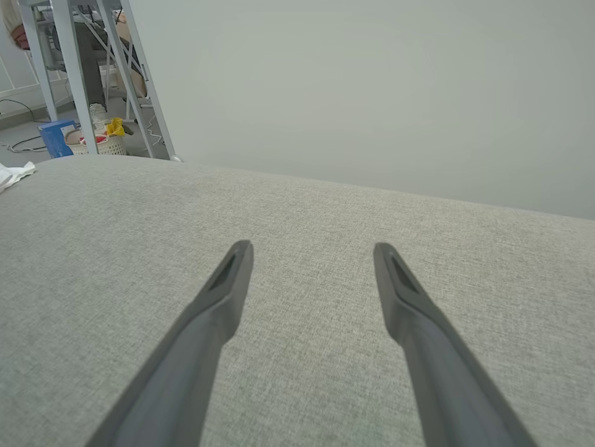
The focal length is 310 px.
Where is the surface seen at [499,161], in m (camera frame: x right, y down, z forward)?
(0.293, -0.089, 0.430)

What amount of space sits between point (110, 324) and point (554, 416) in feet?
0.732

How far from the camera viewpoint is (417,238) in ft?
0.747

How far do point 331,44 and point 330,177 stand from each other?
0.223 metres

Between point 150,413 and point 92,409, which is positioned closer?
point 150,413

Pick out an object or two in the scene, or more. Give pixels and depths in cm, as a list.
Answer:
- pale wall (402, 93): 44.6 cm

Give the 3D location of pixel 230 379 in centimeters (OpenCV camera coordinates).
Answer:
(-3.1, 7.3, 14.3)

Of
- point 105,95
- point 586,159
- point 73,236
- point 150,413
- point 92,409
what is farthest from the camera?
point 105,95

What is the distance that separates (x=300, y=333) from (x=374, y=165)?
0.420 metres

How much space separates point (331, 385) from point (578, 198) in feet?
1.550

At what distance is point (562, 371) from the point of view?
5.25 inches

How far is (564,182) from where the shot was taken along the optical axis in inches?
15.89

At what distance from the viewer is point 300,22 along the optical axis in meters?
0.462

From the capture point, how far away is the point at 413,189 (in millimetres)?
512

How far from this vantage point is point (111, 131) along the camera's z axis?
1.332m

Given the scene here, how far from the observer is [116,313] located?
182 millimetres

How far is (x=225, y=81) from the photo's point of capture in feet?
1.917

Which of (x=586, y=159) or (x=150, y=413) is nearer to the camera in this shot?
(x=150, y=413)
